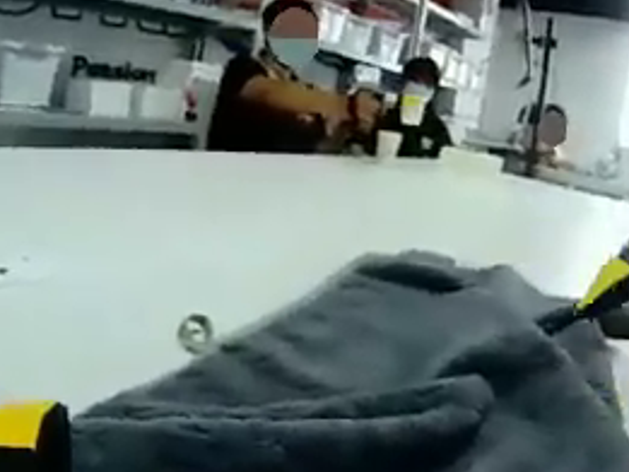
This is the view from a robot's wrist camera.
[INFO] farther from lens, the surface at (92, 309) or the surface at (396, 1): the surface at (396, 1)
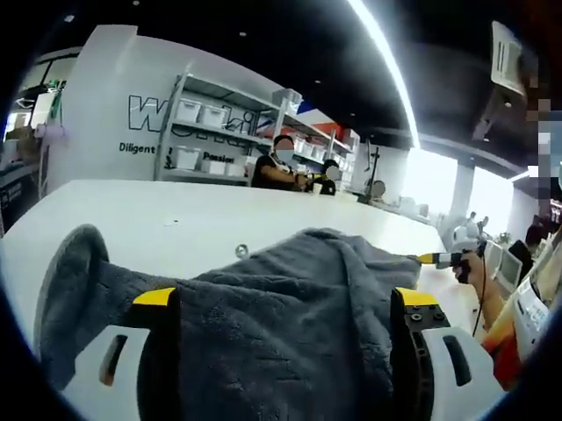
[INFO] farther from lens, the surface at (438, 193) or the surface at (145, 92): the surface at (438, 193)
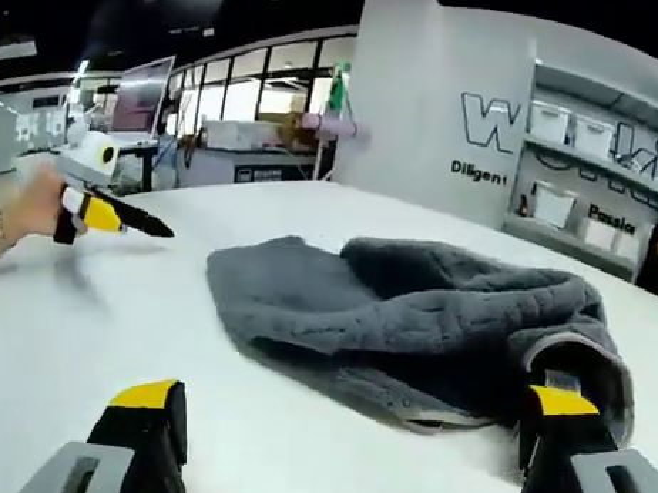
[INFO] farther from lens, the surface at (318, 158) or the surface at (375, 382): the surface at (318, 158)
